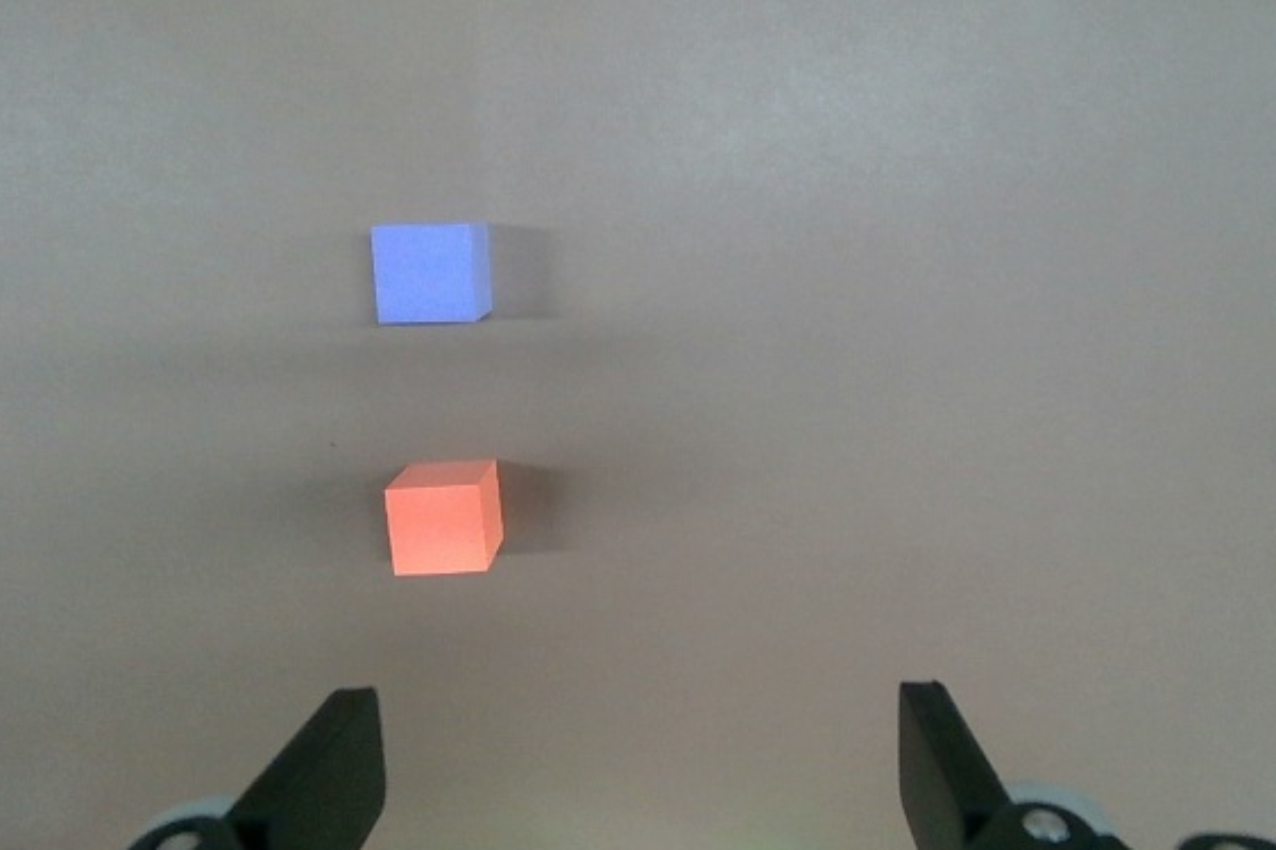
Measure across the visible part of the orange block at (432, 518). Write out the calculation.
True span ≈ 7.1 cm
Edge pixels: (389, 520), (500, 515)
Span in pixels = √((500 − 389)² + (520 − 515)²) = 111 px
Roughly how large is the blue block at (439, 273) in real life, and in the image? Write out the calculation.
True span ≈ 6.9 cm
Edge pixels: (375, 275), (488, 272)
Span in pixels = √((488 − 375)² + (275 − 272)²) = 113 px
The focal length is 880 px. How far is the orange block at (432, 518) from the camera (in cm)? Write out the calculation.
Distance from the camera = focal length × true span ÷ span in pixels = 880 × 7.1 ÷ 111 = 56.3 cm
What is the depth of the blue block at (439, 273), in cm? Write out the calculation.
Distance from the camera = focal length × true span ÷ span in pixels = 880 × 6.9 ÷ 113 = 53.7 cm
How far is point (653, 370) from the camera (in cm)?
61.5
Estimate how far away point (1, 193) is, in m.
0.58
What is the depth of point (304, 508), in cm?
62.8
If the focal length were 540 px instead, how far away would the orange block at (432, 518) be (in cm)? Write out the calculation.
Distance from the camera = focal length × true span ÷ span in pixels = 540 × 7.1 ÷ 111 = 34.5 cm
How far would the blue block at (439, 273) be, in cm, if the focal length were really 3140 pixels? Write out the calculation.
Distance from the camera = focal length × true span ÷ span in pixels = 3140 × 6.9 ÷ 113 = 191.7 cm
